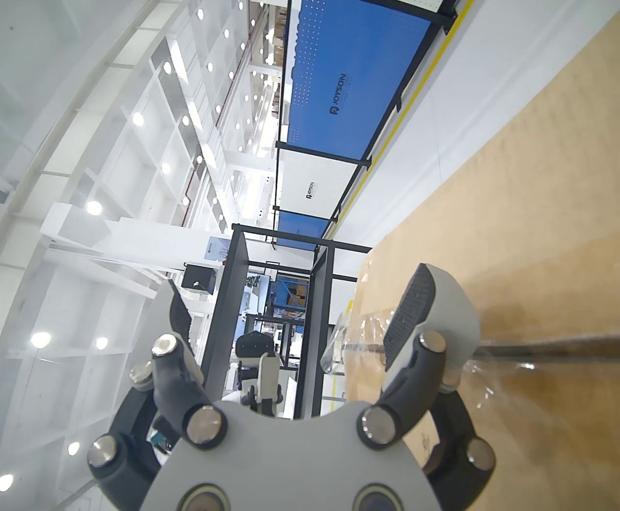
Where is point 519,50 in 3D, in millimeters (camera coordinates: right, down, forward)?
(990, -973, 962)

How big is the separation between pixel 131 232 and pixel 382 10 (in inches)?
163.28

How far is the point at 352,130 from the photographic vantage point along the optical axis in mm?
2373

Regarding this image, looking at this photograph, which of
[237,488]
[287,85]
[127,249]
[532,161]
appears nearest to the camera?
[237,488]

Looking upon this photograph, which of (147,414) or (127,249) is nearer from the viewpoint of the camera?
(147,414)

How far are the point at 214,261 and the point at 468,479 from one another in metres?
3.91

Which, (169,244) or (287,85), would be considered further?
(169,244)

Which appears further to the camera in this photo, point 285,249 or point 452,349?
point 285,249

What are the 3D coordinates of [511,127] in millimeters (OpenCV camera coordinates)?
(111, -71, 119)

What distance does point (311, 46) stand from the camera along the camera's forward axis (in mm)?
1739

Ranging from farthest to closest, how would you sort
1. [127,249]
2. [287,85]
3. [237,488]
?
1. [127,249]
2. [287,85]
3. [237,488]

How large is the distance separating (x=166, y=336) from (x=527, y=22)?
1.75 metres

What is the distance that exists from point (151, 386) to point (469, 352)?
103 millimetres

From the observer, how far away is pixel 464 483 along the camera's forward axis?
2.42 inches

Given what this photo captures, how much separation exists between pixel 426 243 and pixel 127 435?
0.19 metres

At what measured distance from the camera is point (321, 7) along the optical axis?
1.52 metres

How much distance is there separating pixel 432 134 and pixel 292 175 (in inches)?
63.44

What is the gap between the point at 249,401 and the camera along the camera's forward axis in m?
0.31

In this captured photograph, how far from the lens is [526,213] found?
10.4cm

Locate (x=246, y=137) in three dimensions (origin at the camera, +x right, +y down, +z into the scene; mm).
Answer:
(-1606, -3131, 6060)

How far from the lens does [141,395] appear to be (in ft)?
0.24

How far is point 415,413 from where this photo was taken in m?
0.06

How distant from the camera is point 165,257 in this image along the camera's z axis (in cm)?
361.8
